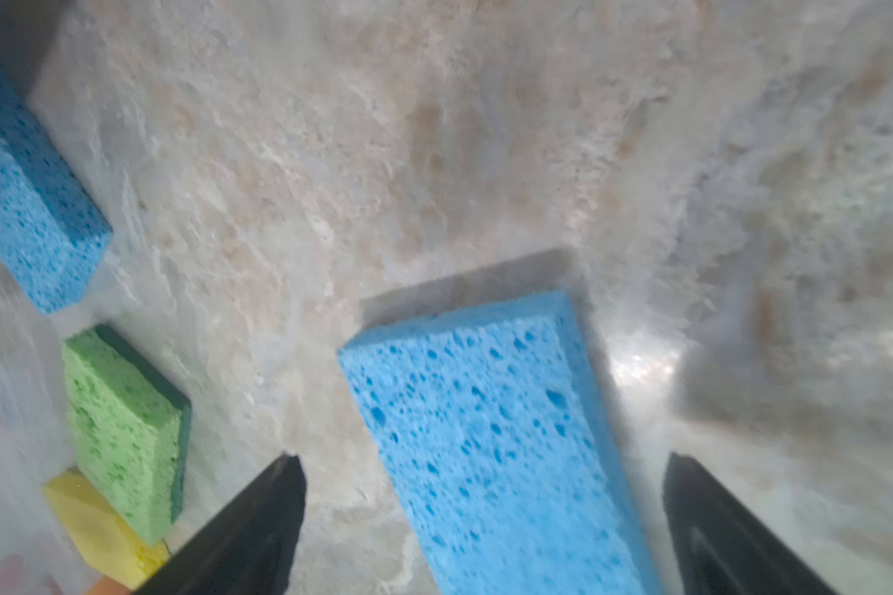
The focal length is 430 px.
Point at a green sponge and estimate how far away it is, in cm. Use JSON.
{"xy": [127, 412], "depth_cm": 20.3}
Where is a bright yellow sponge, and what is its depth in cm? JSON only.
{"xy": [110, 545], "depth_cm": 30.3}
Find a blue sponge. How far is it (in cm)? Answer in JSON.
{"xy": [475, 385], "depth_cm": 11.3}
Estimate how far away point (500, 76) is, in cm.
9.9
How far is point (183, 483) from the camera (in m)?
0.251
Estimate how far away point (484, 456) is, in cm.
11.9
